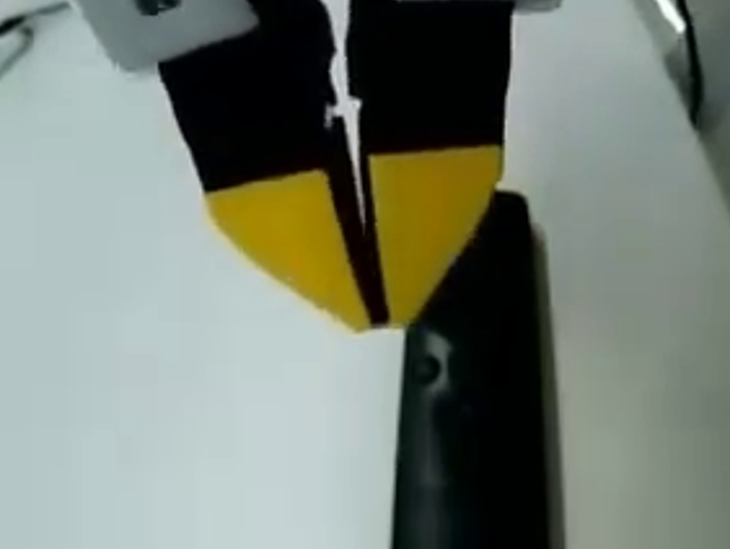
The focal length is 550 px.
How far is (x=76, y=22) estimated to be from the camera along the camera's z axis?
48.3cm

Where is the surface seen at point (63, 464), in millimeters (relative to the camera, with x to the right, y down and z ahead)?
(-113, 65, 170)

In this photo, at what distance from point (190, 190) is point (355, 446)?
0.476 feet

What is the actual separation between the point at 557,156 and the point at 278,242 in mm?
149

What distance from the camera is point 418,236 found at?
0.301 feet

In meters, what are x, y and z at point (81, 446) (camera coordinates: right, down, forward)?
(-0.105, 0.058, 0.173)

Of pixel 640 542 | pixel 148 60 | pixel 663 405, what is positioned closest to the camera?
pixel 148 60

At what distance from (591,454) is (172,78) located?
0.435ft

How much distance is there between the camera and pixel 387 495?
142mm

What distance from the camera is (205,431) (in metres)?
0.166

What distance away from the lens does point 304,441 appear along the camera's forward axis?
0.157 metres

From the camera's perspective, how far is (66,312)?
21.4 centimetres

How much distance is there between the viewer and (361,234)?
0.098m

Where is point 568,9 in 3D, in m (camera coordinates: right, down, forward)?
(0.111, -0.157, 0.277)

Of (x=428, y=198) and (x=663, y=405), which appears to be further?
(x=663, y=405)

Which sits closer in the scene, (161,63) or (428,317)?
(161,63)

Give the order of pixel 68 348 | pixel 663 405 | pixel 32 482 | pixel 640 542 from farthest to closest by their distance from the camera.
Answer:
pixel 68 348 > pixel 32 482 > pixel 663 405 > pixel 640 542

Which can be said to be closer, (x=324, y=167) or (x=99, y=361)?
(x=324, y=167)

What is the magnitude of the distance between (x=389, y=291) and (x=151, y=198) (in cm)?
18.2

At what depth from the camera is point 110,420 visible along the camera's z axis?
17.6cm

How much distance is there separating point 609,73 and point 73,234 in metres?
0.270

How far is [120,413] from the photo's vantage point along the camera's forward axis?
177mm

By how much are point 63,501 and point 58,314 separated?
3.32 inches
